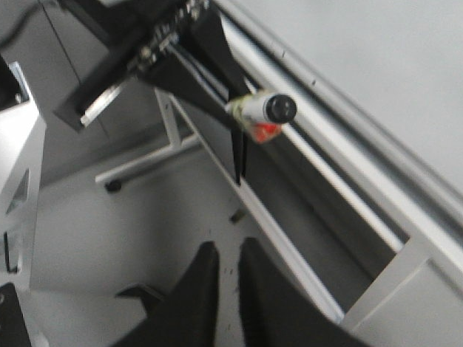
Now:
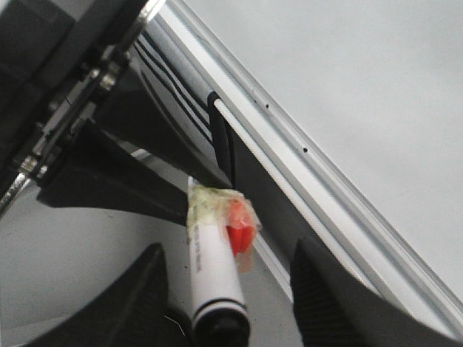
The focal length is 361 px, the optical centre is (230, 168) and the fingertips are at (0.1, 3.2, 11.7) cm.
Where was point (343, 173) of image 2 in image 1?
[344, 92]
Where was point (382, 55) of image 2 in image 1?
out of view
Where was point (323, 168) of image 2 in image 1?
[329, 94]
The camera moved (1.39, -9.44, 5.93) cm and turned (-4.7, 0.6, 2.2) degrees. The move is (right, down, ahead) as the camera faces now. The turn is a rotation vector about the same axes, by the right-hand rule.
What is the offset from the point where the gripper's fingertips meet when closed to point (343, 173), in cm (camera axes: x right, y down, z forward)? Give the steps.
Match in image 1: (344, 92)
Lens distortion: small
Without the rotation = (344, 92) rotated by (4.7, -0.6, -2.2) degrees = (339, 56)
Disparity in y = 56 − 173 = -117 px
Pixels from centre = 56 − 168 = -112 px
Depth = (focal length × move down − pixels from centre × move ahead) ÷ disparity = (361 × (-9.44) − (-112) × 5.93) ÷ (-117) = (-3407.84 − (-664.16)) ÷ (-117) = -2743.68 ÷ (-117) = 23.5 cm
Right of the camera = (x − centre x) × depth ÷ focal length = (343 − 230) × 23.5 ÷ 361 = 7.4 cm
Down from the camera = (y − centre y) × depth ÷ focal length = (173 − 168) × 23.5 ÷ 361 = 0.3 cm
Offset = (right, down, depth) − fingertips = (7.4, 0.3, 23.5) − (0.1, 3.2, 11.7) = (7.3, -2.9, 11.8) cm
Would the fingertips close on that exact spot? no
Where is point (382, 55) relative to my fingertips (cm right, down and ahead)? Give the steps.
Match in image 1: out of view, so can't triangulate
Depth by eye ≈ 16.0 cm
Right of the camera = (x − centre x) × depth ÷ focal length = (382 − 230) × 16.0 ÷ 361 = 6.7 cm
Down from the camera = (y − centre y) × depth ÷ focal length = (55 − 168) × 16.0 ÷ 361 = -5.0 cm
Offset = (right, down, depth) − fingertips = (6.7, -5.0, 16.0) − (0.1, 3.2, 11.7) = (6.6, -8.2, 4.3) cm
Would the fingertips close on that exact spot? no
